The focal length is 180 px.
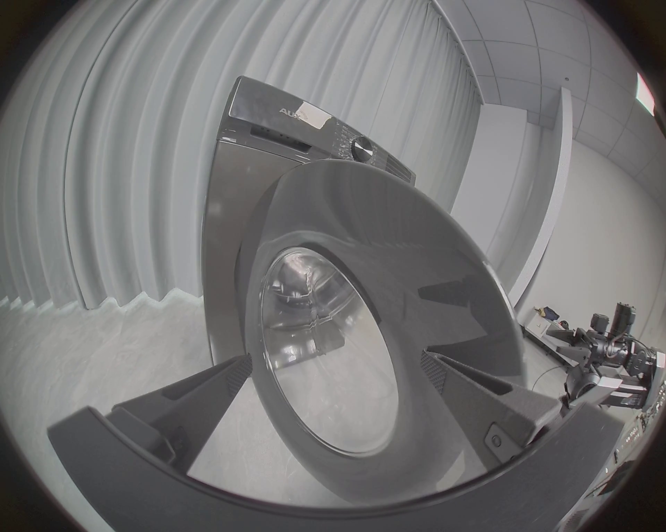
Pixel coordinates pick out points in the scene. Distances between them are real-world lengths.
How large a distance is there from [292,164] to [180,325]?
81.9cm

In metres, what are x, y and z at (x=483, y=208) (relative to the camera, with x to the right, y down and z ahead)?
(2.083, -0.788, 1.956)

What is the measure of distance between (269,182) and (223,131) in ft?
0.406

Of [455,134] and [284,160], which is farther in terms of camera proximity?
[455,134]

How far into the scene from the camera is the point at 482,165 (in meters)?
1.827

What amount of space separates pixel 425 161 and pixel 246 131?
168.5cm

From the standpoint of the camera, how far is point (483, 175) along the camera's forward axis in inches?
72.92

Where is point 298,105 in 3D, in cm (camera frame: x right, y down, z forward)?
(-6.2, -29.9, 26.5)

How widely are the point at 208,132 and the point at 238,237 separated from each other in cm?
56.8

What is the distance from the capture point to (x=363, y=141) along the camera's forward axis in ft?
1.204

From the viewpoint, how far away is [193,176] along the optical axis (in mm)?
563

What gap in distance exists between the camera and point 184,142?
49.1 centimetres

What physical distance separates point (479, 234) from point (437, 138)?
1.505 metres

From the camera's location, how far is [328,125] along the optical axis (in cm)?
31.4

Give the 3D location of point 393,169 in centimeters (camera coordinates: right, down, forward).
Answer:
(18.1, -28.2, 47.4)

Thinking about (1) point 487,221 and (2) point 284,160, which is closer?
(2) point 284,160

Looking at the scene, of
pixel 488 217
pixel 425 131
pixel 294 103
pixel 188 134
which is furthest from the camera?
pixel 488 217

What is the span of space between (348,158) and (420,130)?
1.366 metres

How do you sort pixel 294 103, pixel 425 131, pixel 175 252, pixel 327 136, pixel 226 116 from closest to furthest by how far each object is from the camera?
1. pixel 226 116
2. pixel 294 103
3. pixel 327 136
4. pixel 175 252
5. pixel 425 131

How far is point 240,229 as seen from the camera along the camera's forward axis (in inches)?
12.83

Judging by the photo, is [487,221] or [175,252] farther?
[487,221]

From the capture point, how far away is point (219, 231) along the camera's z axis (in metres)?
0.304

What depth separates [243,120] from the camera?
22.3 centimetres
